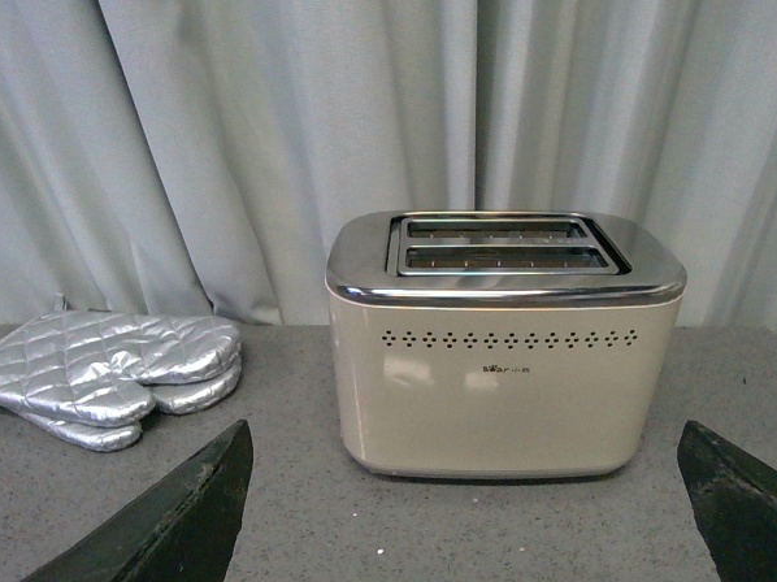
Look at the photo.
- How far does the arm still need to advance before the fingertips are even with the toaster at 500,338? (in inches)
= 8.1
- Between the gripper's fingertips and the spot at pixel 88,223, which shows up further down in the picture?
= the gripper's fingertips
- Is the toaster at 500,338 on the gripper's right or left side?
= right
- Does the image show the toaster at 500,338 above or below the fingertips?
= above
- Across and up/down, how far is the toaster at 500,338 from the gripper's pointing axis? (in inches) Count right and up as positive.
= 1.9, -4.3
